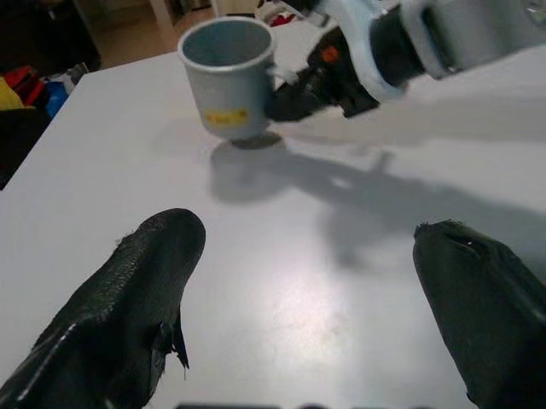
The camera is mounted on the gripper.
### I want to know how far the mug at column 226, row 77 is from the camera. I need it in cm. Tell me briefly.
The mug at column 226, row 77 lies at roughly 27.6 centimeters from the camera.

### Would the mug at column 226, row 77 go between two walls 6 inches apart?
yes

